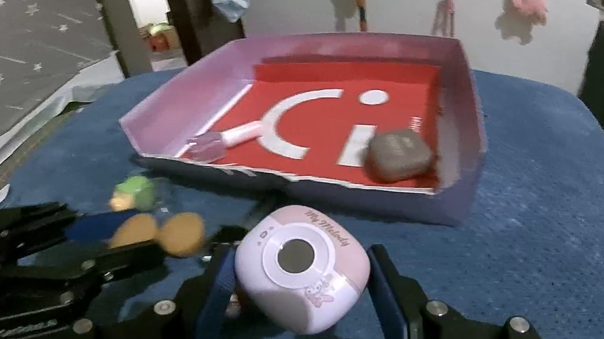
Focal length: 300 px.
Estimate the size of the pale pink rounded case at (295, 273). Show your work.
Actual size: about 4.5 cm
Edges: (260, 309), (342, 227)
Apparent size = sqrt((342 - 260)^2 + (309 - 227)^2) = 116 px
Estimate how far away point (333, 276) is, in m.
0.100
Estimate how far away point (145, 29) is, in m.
3.810
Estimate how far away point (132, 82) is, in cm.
60.7
